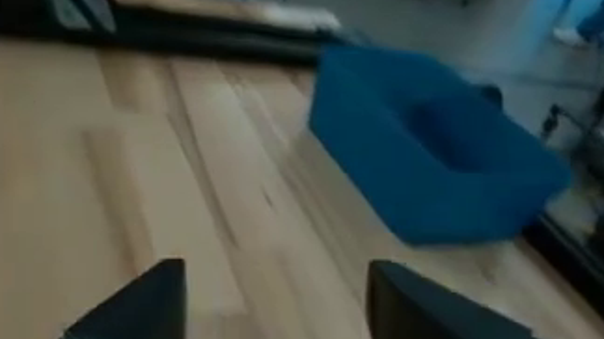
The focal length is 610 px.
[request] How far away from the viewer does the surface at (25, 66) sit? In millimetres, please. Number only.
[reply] 455
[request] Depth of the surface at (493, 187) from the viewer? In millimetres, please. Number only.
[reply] 407
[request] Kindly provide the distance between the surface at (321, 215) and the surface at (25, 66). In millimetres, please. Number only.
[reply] 260
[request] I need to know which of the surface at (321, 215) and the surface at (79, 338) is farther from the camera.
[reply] surface at (321, 215)
